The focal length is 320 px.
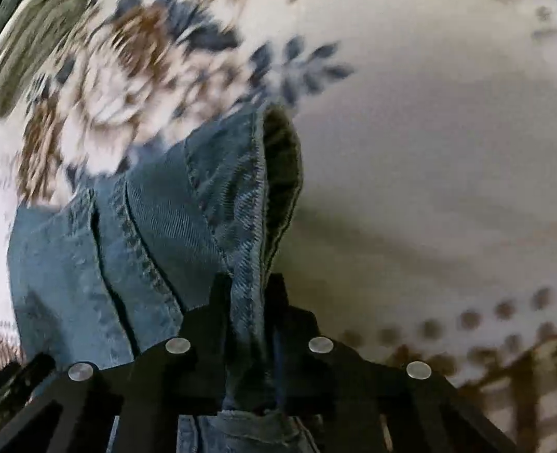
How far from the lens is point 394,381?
71 mm

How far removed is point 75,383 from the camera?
59mm

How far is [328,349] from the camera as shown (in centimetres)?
7.9

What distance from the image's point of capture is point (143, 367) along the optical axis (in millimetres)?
68

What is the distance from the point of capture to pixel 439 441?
0.157ft

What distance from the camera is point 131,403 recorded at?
0.056m

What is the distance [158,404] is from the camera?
0.057 meters

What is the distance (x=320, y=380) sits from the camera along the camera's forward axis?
73mm

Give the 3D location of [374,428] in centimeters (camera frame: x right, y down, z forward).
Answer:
(2.0, 4.1, 5.3)

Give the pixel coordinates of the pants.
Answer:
(146, 241)

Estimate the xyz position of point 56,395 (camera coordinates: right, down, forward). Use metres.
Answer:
(-0.050, 0.041, 0.053)

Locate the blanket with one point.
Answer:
(458, 106)
